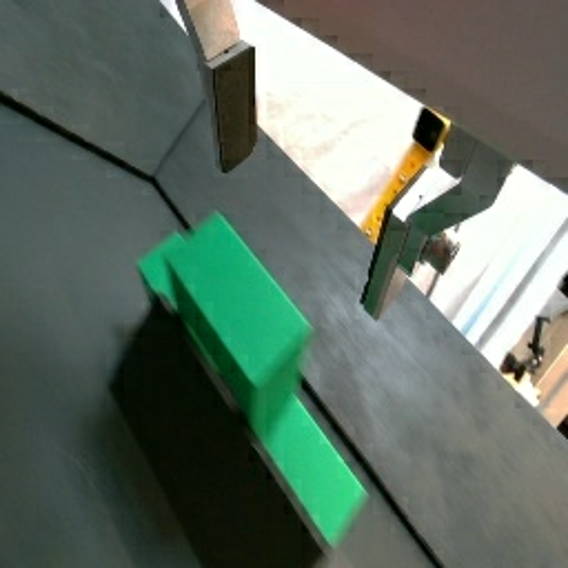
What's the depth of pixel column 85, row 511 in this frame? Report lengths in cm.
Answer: 13.4 cm
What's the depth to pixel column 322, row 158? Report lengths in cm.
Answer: 58.4 cm
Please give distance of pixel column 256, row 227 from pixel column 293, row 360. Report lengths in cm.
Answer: 34.1 cm
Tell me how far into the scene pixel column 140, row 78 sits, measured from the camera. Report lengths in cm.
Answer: 46.5 cm
